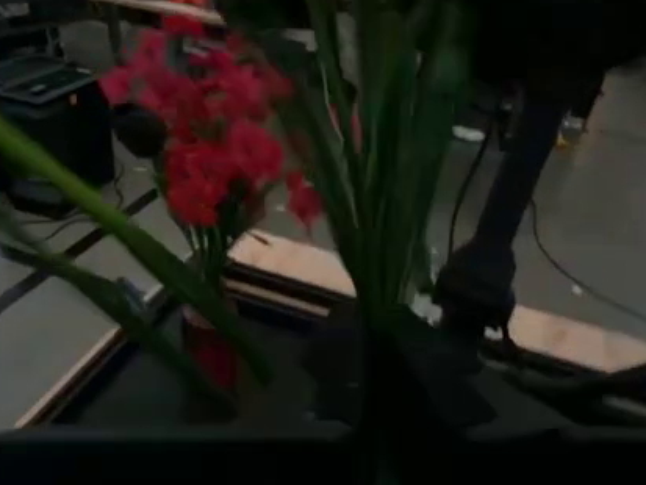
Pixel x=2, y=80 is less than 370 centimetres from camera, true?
Yep
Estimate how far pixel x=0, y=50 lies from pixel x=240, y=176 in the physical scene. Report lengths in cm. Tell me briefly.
Pixel x=240, y=176 and pixel x=0, y=50 sit about 352.2 centimetres from each other.
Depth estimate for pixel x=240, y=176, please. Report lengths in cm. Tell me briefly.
Along the camera's viewing axis, pixel x=240, y=176 is 37.0 centimetres out.
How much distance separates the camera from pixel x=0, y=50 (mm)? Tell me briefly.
In this image, the depth of pixel x=0, y=50 is roughly 3101 millimetres.
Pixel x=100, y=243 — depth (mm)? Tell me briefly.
The distance between the lens and pixel x=100, y=243 is 2151 millimetres.
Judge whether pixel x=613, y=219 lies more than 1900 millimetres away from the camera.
Yep
